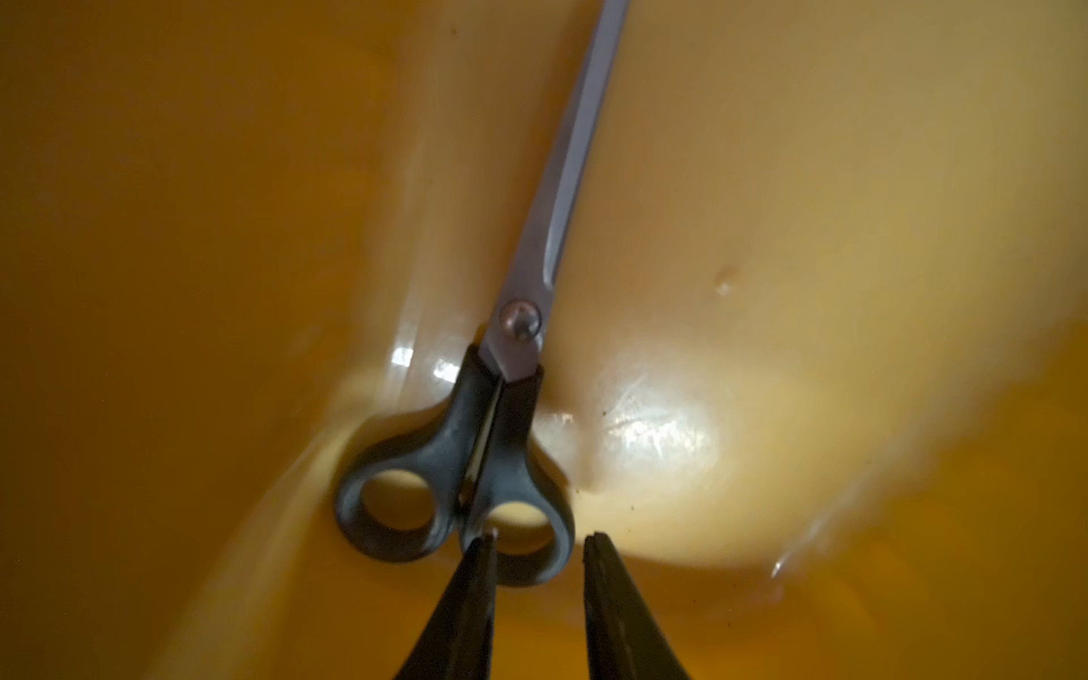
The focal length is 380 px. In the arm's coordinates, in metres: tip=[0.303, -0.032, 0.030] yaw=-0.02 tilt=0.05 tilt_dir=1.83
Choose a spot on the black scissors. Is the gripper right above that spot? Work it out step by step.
Black scissors: at (496, 388)
Going straight down, the gripper lands at: (541, 513)
Gap right in the image ≈ -0.011 m
Gap up in the image ≈ 0.040 m
Image right, in the arm's axes = (cos(yaw), sin(yaw)) = (cos(-0.02), sin(-0.02)) = (1.000, -0.020)
Image up, in the arm's axes = (-sin(yaw), cos(yaw)) = (0.020, 1.000)
Move = gap right × image right + gap up × image up = -0.011 × (1.000, -0.020) + 0.040 × (0.020, 1.000) = (-0.010, 0.040) m
Target = tip + move = (0.303, -0.032) + (-0.010, 0.040) = (0.293, 0.008) m
Length of the move = √((-0.010)² + 0.040²) = 0.041 m
Lined up (within 0.02 m)? 0.041 ≥ 0.02, so no
